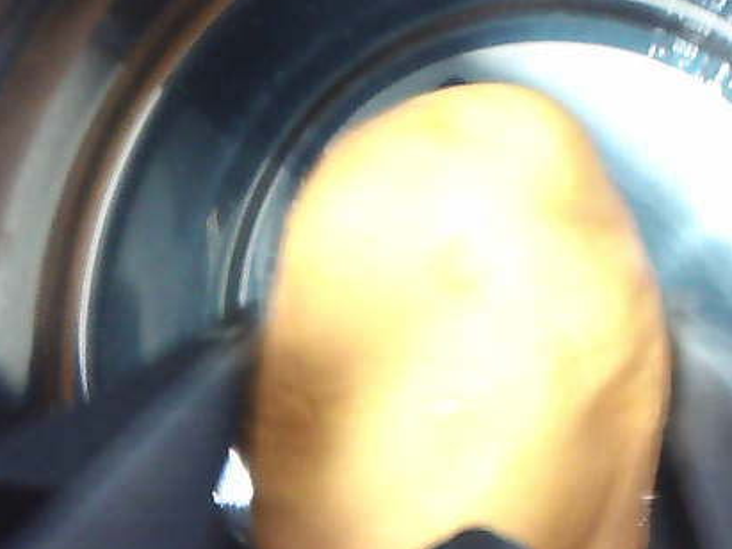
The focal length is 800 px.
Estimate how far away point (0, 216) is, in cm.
12.8
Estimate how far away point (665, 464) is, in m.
0.115
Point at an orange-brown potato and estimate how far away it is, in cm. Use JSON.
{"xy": [458, 332], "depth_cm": 9.5}
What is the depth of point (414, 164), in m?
0.103
